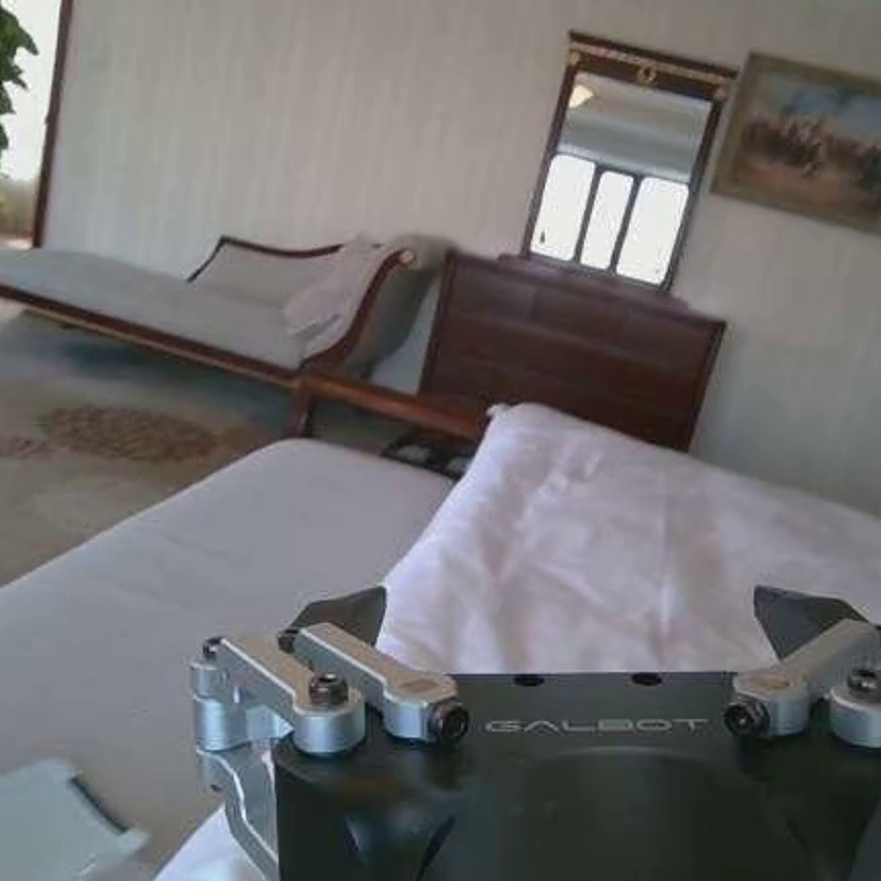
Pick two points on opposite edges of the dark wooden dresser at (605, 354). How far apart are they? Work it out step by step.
Real span ≈ 112.4 cm
Opposite edges: (435, 320), (709, 375)
Span in the image = sqrt((709 - 435)^2 + (375 - 320)^2) = 279 px
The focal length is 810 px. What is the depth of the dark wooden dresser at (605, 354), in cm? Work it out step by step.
Depth = focal length * real span / span in the image = 810 * 112.4 / 279 = 326.3 cm
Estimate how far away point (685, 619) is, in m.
0.953
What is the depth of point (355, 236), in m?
3.735
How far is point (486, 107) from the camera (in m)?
3.562
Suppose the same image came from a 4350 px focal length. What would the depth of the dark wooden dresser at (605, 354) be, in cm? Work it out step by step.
Depth = focal length * real span / span in the image = 4350 * 112.4 / 279 = 1752.5 cm
